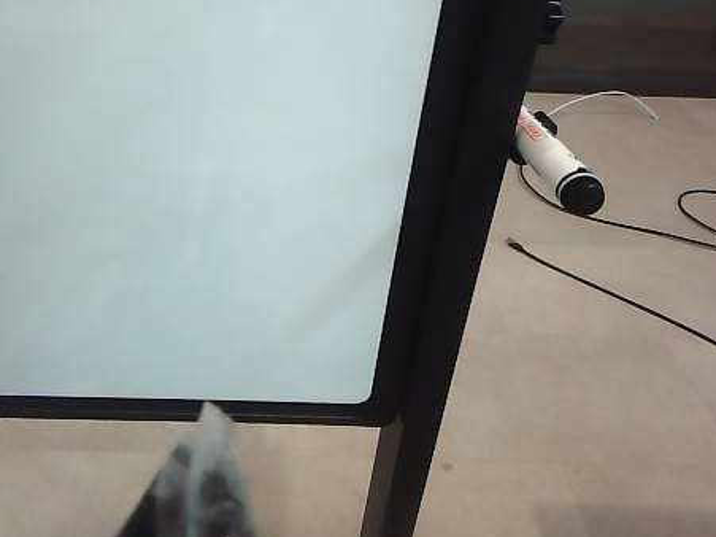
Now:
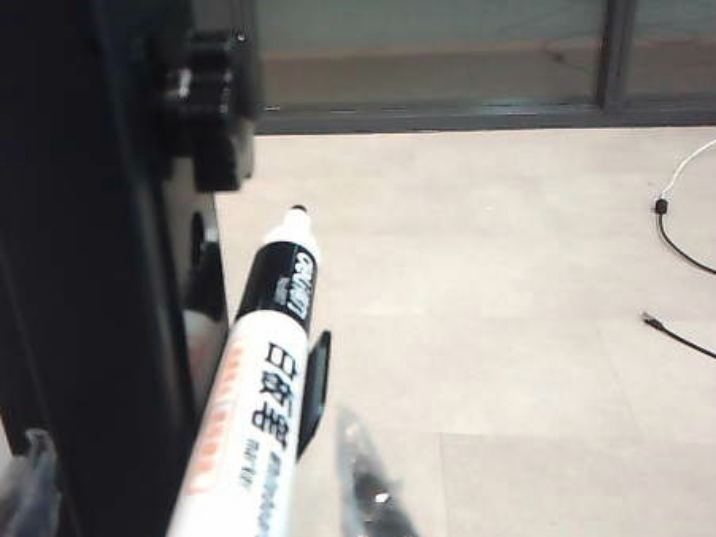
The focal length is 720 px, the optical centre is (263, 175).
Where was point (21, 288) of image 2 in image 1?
[483, 66]
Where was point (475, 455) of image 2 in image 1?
hidden
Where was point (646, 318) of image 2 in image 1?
[510, 242]
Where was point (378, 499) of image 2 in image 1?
on the gripper
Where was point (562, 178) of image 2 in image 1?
hidden
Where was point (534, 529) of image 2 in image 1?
hidden
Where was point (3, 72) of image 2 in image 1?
out of view
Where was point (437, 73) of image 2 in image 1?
hidden
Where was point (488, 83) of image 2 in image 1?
hidden
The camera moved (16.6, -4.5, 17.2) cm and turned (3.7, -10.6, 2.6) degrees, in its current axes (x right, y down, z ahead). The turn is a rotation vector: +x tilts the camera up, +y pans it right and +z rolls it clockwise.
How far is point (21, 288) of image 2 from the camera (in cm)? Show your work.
In image 1: (483, 66)
Lens distortion: small
Without the rotation = (483, 66) rotated by (-3.7, 10.6, -2.6) degrees = (632, 93)
Disparity in x = 632 - 21 = 611 px
Pixels from centre = 632 - 263 = 369 px
Depth = (focal length * move right - pixels from centre * move ahead) / disparity = (720 * 16.6 - 369 * 17.2) / 611 = (11952 - 6346.8) / 611 = 5605.2 / 611 = 9.2 cm
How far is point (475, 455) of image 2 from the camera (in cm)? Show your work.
In image 1: hidden, so can't triangulate
Estimated depth: about 114.5 cm
